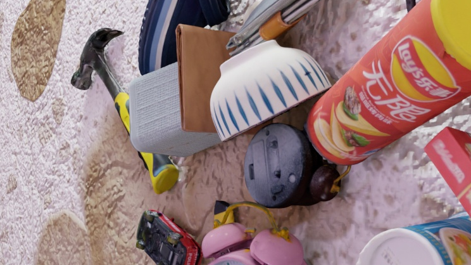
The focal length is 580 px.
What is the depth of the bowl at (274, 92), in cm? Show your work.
Endpoints: (213, 123), (322, 68)
Physical size: about 11.5 cm
Apparent size = sqrt((322 - 213)^2 + (123 - 68)^2) = 122 px
Distance from the camera = focal length * physical size / apparent size = 580 * 11.5 / 122 = 54.7 cm
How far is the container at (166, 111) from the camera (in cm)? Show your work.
Endpoints: (151, 71), (186, 157)
Physical size: about 10.6 cm
Apparent size = sqrt((186 - 151)^2 + (157 - 71)^2) = 93 px
Distance from the camera = focal length * physical size / apparent size = 580 * 10.6 / 93 = 66.1 cm
